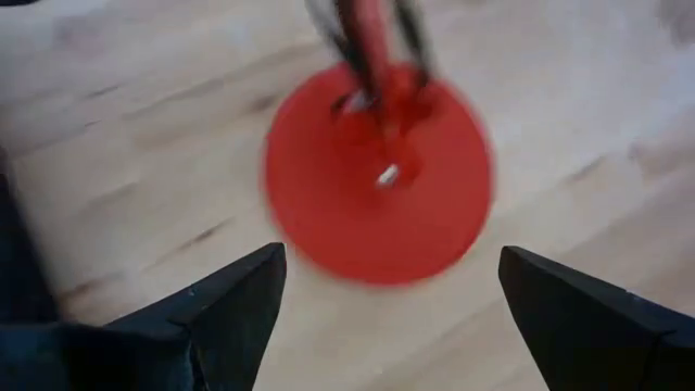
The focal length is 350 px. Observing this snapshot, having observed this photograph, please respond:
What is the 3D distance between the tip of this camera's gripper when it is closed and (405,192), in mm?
114

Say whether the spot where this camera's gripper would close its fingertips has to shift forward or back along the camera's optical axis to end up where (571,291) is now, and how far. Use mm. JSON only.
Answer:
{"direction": "back", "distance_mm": 36}

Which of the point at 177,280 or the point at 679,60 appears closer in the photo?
the point at 177,280

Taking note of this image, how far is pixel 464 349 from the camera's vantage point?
21.2 centimetres

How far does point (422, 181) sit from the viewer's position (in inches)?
8.77

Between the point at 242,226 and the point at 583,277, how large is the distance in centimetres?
18.0

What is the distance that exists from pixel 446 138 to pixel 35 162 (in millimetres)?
255

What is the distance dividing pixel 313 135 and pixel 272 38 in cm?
9.5

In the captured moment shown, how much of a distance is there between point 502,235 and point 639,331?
19.0 cm

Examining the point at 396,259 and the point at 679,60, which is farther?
the point at 679,60

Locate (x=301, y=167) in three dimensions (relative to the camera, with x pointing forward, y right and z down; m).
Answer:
(0.215, -0.030, -0.019)

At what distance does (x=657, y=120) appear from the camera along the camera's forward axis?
295 mm

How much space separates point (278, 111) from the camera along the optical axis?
9.41 inches

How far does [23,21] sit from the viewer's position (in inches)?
9.18

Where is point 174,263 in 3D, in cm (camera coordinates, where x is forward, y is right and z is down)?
(20.2, -10.2, 3.7)

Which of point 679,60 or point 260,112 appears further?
point 679,60

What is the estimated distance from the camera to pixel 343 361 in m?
0.20

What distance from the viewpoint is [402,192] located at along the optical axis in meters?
0.22

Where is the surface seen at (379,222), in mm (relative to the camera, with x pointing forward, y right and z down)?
(211, 17, 14)

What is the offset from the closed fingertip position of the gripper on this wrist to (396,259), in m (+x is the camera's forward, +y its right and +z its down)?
(0.097, 0.017, 0.016)

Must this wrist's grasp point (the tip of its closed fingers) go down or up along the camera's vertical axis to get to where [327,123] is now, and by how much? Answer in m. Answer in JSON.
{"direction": "up", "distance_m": 0.067}

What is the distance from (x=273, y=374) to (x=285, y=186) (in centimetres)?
10.6

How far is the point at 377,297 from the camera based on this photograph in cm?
21.3

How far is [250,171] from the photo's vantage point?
227 mm

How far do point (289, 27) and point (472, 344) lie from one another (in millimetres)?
256
